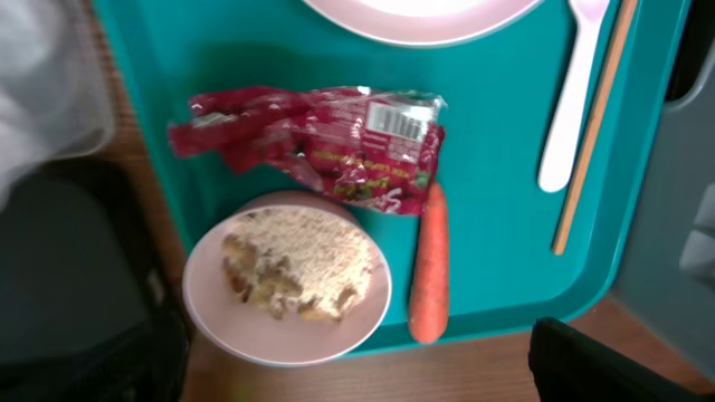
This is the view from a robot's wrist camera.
Quick one: lateral offset from the jaws to the teal tray at <194, 46>? (in cm) Digits only. Use signs: + is right. -8.7
Quick one: lateral offset from the jaws to the wooden stick at <619, 38>? (in cm) Digits only. Count right as positive. 14.9
Quick one: lateral offset from the jaws to the red snack wrapper at <351, 137>? (in cm) Digits only. Positive means right. -0.4
Quick one: lateral offset from the jaws to the orange carrot at <430, 284>? (in cm) Digits only. Count right as positive. 5.1
How far in front of the end effector tip, along its axis, is the red snack wrapper at <351, 137>? (in cm) Digits only. 13.4
